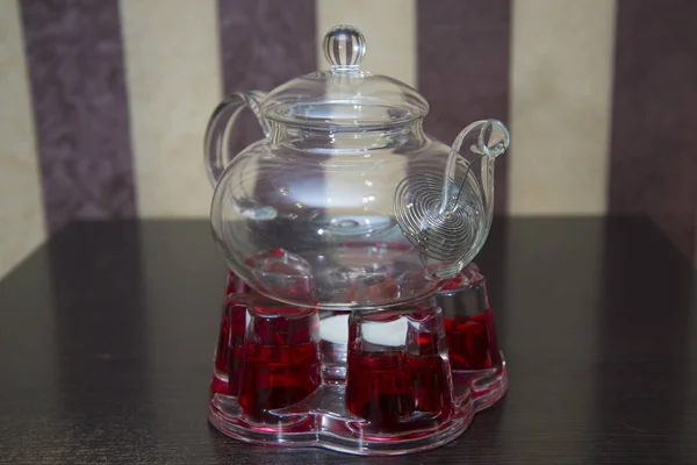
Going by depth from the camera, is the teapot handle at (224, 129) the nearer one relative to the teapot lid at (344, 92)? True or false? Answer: False
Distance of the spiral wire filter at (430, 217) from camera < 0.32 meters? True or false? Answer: False
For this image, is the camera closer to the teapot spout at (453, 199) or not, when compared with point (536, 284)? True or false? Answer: True
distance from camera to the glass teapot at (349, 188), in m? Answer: 0.633 meters
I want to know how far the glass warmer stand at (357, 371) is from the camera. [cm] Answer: 62.6 centimeters
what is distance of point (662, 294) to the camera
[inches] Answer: 31.7 inches
